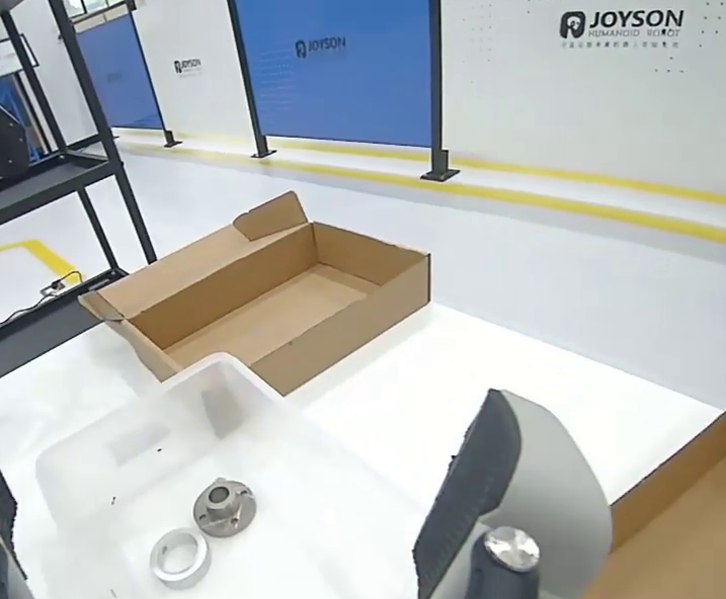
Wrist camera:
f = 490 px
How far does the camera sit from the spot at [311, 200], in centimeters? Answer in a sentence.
From where the picture was taken, the spot at [311, 200] is about 283.9 cm away.
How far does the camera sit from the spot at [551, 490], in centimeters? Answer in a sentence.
From where the picture was taken, the spot at [551, 490] is about 8.5 cm away.
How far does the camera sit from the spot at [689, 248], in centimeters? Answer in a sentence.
From where the picture was taken, the spot at [689, 248] is about 195.1 cm away.
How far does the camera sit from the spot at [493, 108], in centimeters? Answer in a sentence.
From where the picture was taken, the spot at [493, 108] is about 236.4 cm away.
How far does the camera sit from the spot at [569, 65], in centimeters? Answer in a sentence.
From where the picture was taken, the spot at [569, 65] is about 208.8 cm away.
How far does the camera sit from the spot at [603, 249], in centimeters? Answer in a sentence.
From where the picture was taken, the spot at [603, 249] is about 200.5 cm away.
